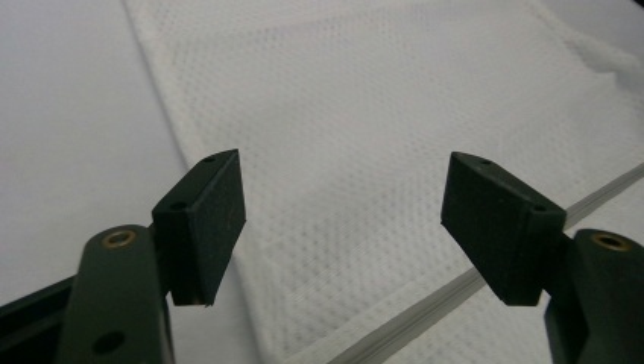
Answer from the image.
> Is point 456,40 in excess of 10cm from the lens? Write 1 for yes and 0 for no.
1
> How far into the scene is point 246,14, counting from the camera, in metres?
About 0.262m.
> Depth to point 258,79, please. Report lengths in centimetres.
About 22.7cm.
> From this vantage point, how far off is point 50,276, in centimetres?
Close to 14.1cm.
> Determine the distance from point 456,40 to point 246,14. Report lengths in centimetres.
Best guess: 18.8cm.
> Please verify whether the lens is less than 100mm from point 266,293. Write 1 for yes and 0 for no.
0
